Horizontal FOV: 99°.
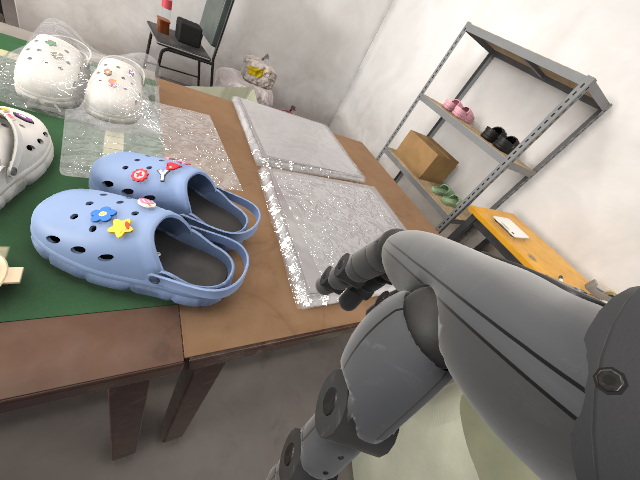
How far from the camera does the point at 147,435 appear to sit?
87.6cm

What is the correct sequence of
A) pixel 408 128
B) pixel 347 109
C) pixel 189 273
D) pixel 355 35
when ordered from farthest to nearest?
pixel 347 109 > pixel 355 35 > pixel 408 128 > pixel 189 273

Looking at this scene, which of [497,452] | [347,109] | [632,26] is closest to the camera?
[497,452]

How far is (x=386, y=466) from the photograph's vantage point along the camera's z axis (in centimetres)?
87.6

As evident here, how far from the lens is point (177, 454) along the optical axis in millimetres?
877

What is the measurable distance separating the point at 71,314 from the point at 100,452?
0.753m

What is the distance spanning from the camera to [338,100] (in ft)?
11.401

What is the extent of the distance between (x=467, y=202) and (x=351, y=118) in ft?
6.840

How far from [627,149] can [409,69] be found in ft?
6.045

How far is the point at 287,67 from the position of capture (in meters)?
2.957

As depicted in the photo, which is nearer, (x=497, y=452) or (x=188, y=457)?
(x=188, y=457)

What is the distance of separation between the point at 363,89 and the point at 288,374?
313.4 centimetres

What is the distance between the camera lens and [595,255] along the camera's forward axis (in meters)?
1.590

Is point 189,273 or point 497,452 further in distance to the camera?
point 497,452

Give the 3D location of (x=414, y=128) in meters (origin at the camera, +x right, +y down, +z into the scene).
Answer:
(0.899, -1.061, 2.612)

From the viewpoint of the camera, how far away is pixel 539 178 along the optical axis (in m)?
1.813

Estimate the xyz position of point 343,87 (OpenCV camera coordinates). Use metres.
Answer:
(0.288, -1.872, 3.370)

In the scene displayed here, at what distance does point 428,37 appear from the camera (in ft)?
8.239

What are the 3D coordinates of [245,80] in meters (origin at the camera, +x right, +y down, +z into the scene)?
(-0.706, -1.511, 2.601)

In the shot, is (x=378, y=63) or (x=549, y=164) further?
(x=378, y=63)

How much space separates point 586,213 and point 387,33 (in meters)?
2.557

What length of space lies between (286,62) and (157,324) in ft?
10.561

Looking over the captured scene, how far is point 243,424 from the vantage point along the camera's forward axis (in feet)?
3.320
